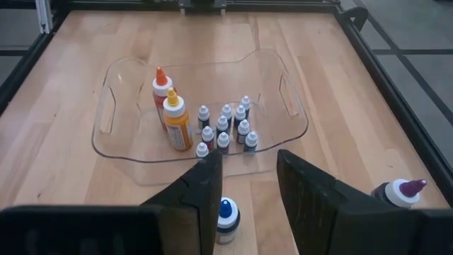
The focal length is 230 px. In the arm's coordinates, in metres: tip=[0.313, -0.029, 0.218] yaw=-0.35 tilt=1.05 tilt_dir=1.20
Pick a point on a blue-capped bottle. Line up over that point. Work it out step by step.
Blue-capped bottle: at (226, 214)
Where the gripper would land: below the image
Offset right in the image ≈ -0.005 m
Offset up in the image ≈ 0.025 m
Image right, in the arm's axes = (cos(yaw), sin(yaw)) = (cos(-0.35), sin(-0.35)) = (0.939, -0.343)
Image up, in the arm's axes = (-sin(yaw), cos(yaw)) = (0.343, 0.939)
Move = offset right × image right + offset up × image up = -0.005 × (0.939, -0.343) + 0.025 × (0.343, 0.939) = (0.004, 0.025) m
Goal = tip + move = (0.313, -0.029) + (0.004, 0.025) = (0.317, -0.004) m
Distance to move = √(0.004² + 0.025²) = 0.025 m
Lined up already (within 0.02 m)? 0.025 ≥ 0.02, so no
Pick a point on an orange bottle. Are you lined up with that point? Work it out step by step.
Orange bottle: at (175, 124)
Where the gripper would land: below the image
Offset right in the image ≈ -0.075 m
Offset up in the image ≈ 0.147 m
Image right, in the arm's axes = (cos(yaw), sin(yaw)) = (cos(-0.35), sin(-0.35)) = (0.939, -0.343)
Image up, in the arm's axes = (-sin(yaw), cos(yaw)) = (0.343, 0.939)
Move = offset right × image right + offset up × image up = -0.075 × (0.939, -0.343) + 0.147 × (0.343, 0.939) = (-0.020, 0.164) m
Goal = tip + move = (0.313, -0.029) + (-0.020, 0.164) = (0.293, 0.135) m
Distance to move = √((-0.020)² + 0.164²) = 0.165 m
Lined up (within 0.02 m)? 0.165 ≥ 0.02, so no
